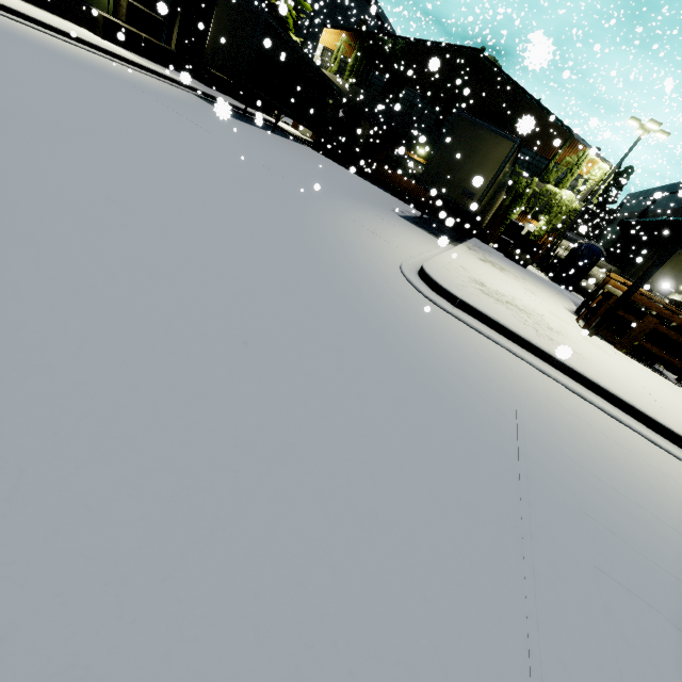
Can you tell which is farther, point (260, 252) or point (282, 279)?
point (260, 252)

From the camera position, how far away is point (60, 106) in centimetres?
579

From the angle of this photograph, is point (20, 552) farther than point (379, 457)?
No

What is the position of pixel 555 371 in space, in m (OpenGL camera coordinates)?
(3.76, -0.53, -5.96)

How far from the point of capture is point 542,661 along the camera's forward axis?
5.97 feet

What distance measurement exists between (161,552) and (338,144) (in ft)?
93.0

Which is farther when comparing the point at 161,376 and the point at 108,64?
the point at 108,64

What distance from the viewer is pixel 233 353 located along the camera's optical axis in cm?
268

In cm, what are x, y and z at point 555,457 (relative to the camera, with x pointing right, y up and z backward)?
(229, -124, -363)

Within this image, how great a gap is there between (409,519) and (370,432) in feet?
2.22

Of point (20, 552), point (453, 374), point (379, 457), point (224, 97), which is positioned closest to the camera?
point (20, 552)

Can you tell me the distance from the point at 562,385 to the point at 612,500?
2632mm

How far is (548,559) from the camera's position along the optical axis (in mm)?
2406

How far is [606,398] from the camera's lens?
588 centimetres

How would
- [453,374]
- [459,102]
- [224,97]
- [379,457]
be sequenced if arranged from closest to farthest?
[379,457] < [453,374] < [224,97] < [459,102]

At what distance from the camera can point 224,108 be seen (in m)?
2.87

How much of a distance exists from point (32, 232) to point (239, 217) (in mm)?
2842

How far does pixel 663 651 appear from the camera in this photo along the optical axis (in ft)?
7.23

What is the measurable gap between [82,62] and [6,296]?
12659 mm

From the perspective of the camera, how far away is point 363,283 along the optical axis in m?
5.41

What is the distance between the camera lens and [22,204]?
3.04 metres

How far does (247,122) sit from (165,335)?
19.5m

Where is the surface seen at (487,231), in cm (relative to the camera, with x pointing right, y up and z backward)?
(1049, 782, -2442)
